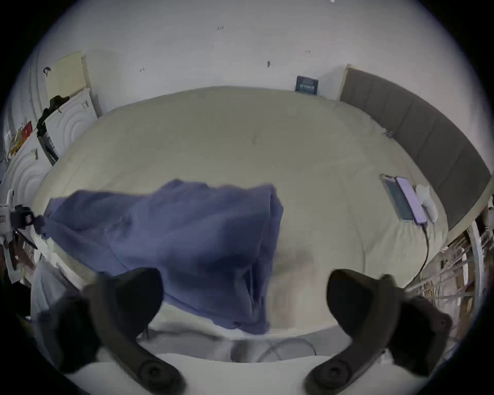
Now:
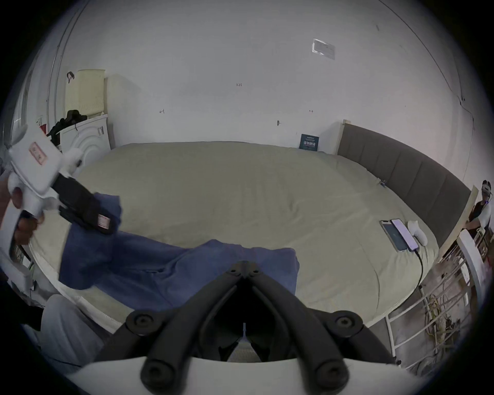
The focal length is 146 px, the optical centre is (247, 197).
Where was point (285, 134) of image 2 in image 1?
[278, 76]
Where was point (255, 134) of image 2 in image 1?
[243, 77]
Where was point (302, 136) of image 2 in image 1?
[299, 78]
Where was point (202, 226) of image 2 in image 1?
[142, 170]
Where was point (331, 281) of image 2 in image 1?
[282, 246]
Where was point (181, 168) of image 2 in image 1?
[149, 118]
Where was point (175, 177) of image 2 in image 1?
[139, 128]
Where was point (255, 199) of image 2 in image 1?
[210, 136]
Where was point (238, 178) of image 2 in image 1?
[202, 117]
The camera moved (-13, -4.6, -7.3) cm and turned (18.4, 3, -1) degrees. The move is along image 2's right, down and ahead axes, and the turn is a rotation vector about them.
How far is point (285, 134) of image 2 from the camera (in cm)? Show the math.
Match in image 1: (278, 76)
Lens distortion: too large to triangulate
Depth by eye: about 112.1 cm
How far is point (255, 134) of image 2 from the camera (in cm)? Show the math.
Match in image 1: (243, 77)
Lens distortion: too large to triangulate
Depth by eye: about 111.7 cm
